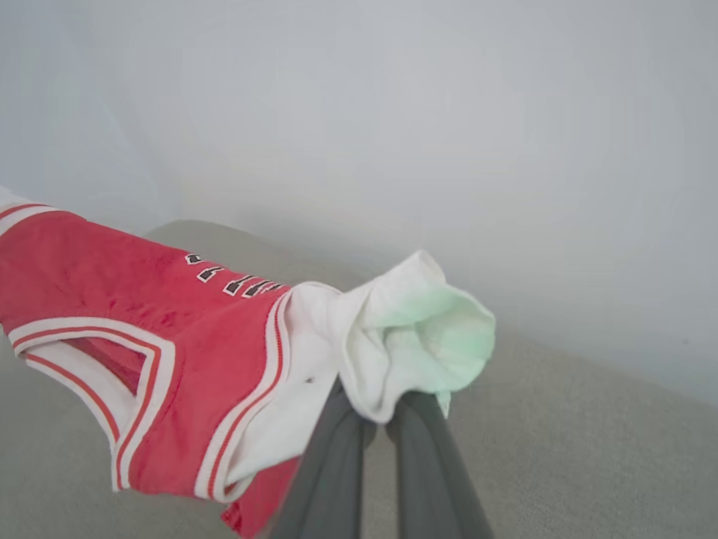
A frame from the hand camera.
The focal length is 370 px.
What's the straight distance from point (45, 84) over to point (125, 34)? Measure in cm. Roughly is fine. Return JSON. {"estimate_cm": 32}
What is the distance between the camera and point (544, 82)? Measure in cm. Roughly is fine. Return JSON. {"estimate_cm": 39}
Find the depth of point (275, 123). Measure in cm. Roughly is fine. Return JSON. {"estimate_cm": 62}
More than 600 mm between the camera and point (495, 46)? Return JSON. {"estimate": false}
